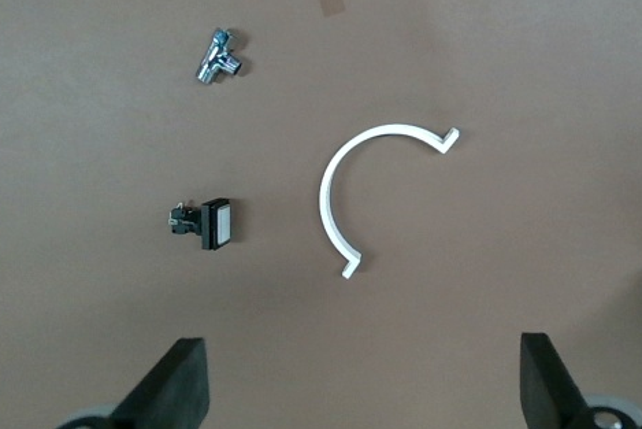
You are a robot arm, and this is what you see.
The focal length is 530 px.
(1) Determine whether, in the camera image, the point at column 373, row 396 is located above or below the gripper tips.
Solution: below
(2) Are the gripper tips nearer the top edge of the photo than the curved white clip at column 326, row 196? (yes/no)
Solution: no
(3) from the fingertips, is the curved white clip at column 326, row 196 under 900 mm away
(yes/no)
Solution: yes
